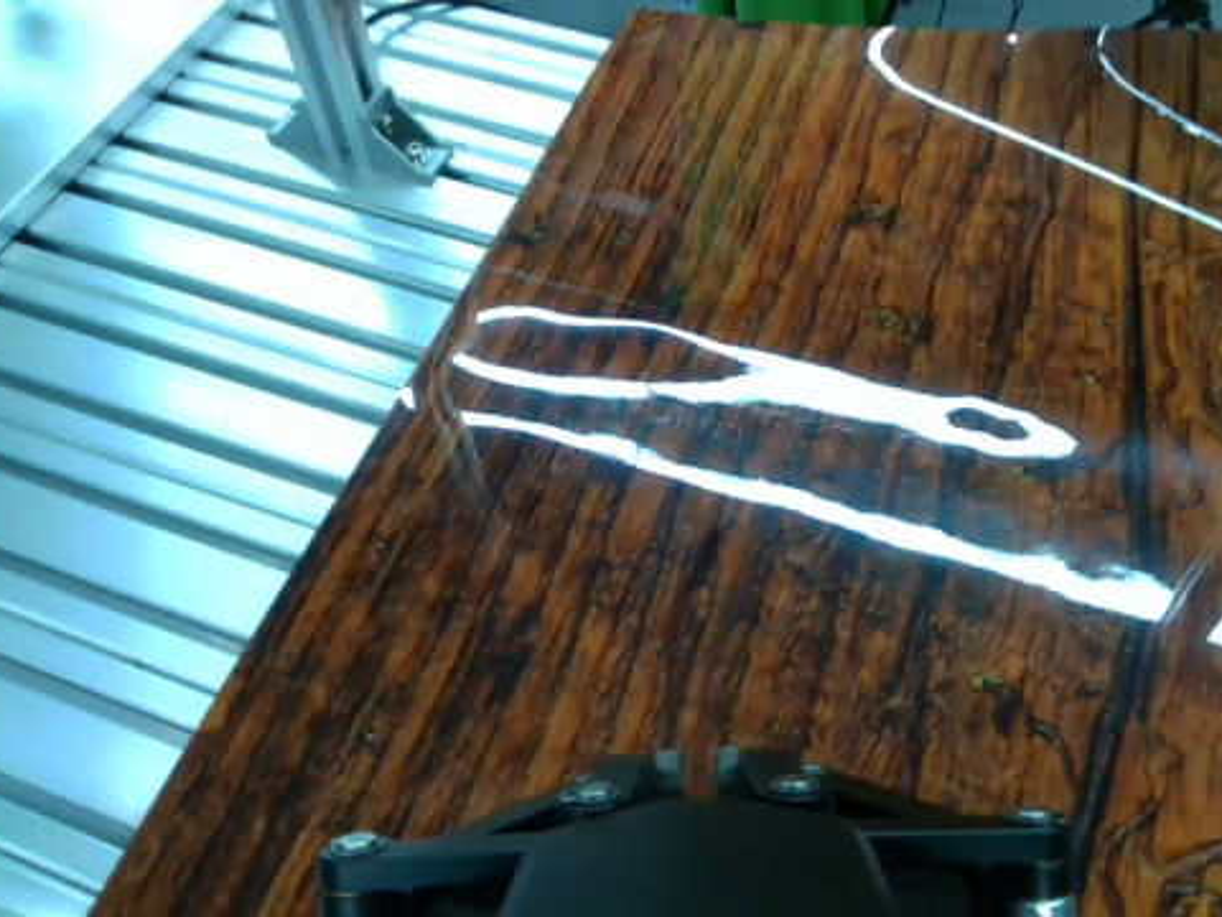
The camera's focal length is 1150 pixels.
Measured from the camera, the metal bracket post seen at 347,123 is 24.4 inches away.
